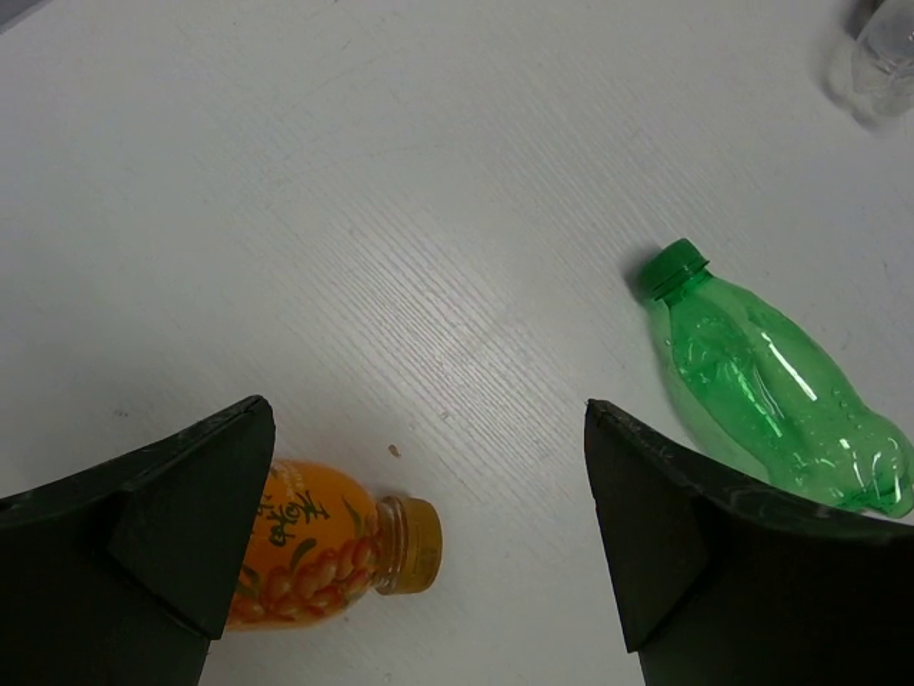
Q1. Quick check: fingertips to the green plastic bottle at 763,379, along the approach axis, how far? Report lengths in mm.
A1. About 78mm

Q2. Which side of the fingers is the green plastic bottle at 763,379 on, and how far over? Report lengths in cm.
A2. Right 15.8cm

